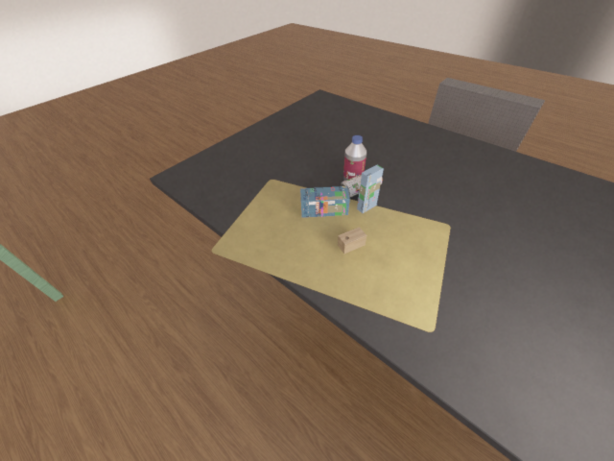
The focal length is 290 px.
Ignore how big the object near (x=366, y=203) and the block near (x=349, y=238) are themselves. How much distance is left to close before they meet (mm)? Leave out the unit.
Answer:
94
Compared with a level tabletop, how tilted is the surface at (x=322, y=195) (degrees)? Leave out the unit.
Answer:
1
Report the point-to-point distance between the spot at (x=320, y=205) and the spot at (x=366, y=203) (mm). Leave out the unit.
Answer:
134
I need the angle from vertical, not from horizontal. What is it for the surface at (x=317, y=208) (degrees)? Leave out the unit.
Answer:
0
